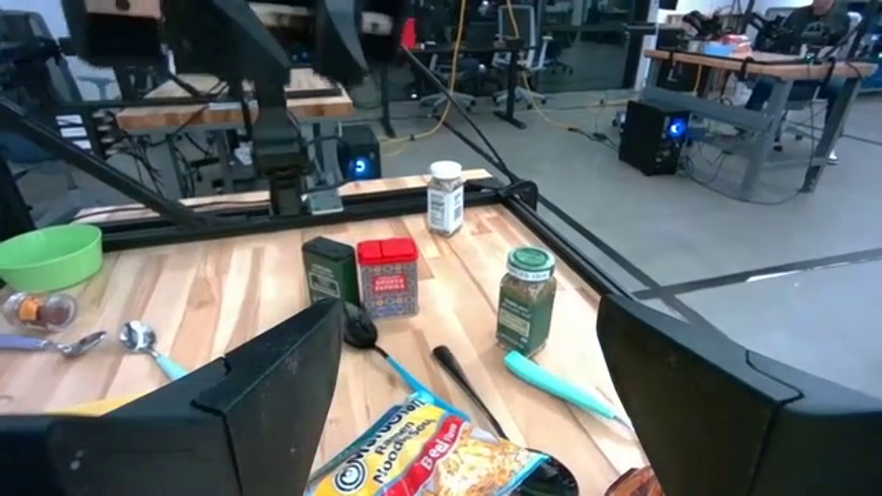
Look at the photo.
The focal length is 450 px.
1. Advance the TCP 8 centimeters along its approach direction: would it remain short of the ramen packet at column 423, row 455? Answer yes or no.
yes
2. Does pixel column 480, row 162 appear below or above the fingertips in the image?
above
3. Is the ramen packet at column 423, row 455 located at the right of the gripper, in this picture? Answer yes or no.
no
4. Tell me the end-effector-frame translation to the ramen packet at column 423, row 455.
left: 2.1 centimeters, then down: 18.1 centimeters, then forward: 13.6 centimeters
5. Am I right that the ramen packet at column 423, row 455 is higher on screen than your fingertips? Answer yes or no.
no
